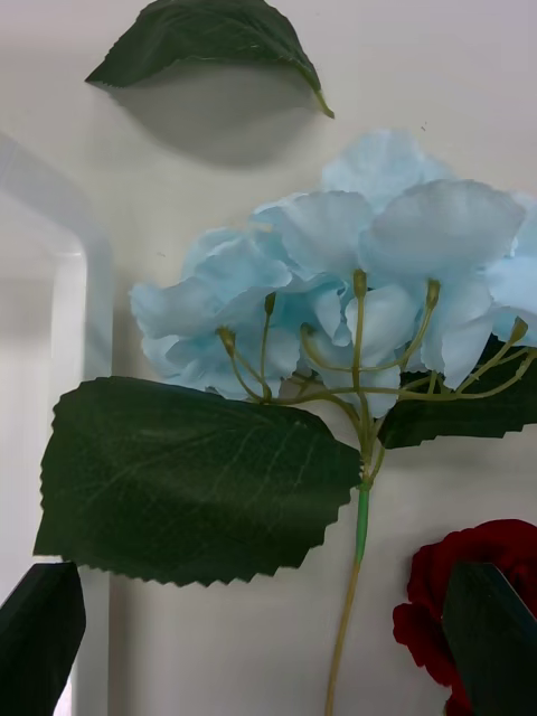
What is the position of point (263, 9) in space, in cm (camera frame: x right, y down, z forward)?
(-0.1, -16.4, 20.4)

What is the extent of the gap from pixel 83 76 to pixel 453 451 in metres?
0.242

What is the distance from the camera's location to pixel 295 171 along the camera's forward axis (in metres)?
0.203

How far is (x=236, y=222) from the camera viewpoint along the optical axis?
19.9cm

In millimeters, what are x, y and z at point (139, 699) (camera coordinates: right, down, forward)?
(-53, 142, 180)

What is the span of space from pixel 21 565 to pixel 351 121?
0.247m

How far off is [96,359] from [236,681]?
146 mm

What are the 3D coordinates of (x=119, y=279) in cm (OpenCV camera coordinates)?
(-6.5, -3.5, 19.5)

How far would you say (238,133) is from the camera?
0.666 ft

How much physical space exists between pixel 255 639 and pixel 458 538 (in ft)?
0.315

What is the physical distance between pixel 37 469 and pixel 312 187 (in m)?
0.174

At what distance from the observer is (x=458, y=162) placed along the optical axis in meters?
0.207

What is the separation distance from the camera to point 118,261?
195mm

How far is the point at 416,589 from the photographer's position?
18.3 centimetres

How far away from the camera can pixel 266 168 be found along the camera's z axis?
202 mm

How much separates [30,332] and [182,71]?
140 mm

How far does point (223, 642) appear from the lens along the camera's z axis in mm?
183

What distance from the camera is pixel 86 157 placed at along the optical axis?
0.652 ft
